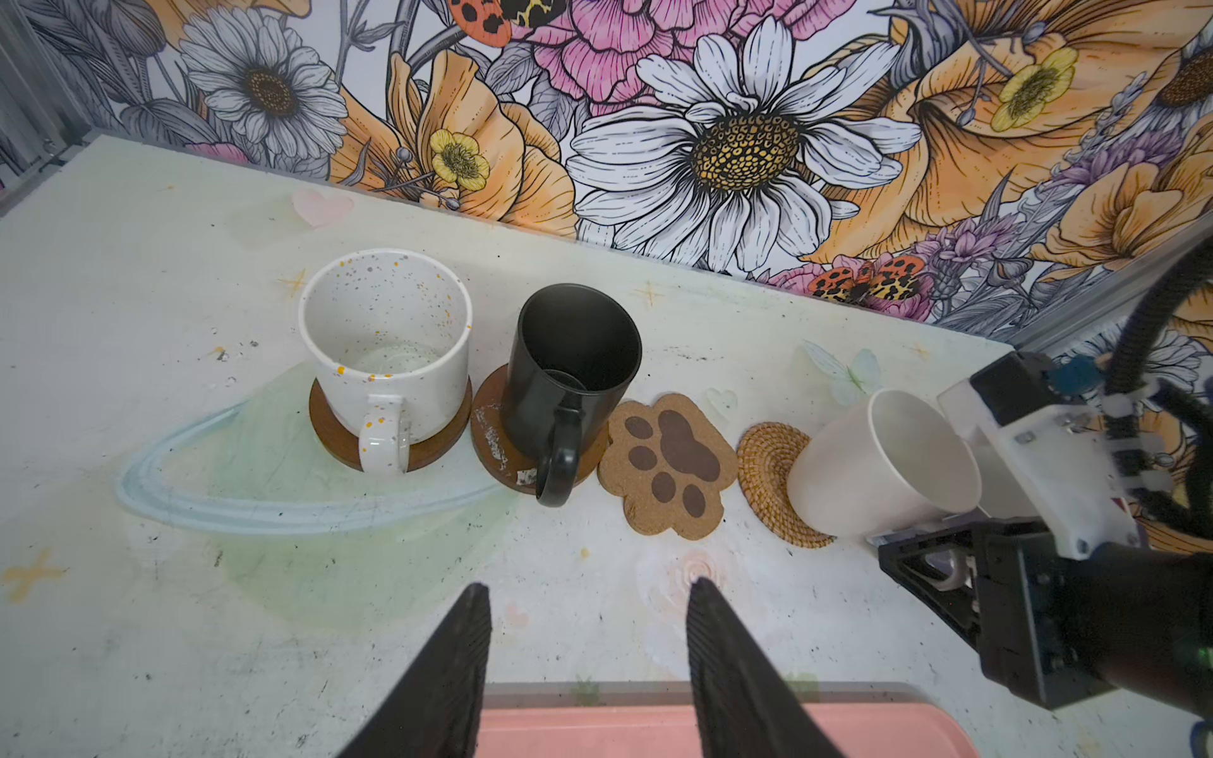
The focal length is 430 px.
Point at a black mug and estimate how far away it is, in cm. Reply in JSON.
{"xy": [558, 335], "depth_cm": 31.1}
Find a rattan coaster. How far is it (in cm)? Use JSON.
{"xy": [772, 443], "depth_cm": 39.6}
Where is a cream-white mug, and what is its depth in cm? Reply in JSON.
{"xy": [886, 472], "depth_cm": 25.7}
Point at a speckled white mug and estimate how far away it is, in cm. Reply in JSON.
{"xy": [385, 306], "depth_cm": 28.7}
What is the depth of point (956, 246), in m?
0.525
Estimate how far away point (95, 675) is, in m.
0.206
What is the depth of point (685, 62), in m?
0.370
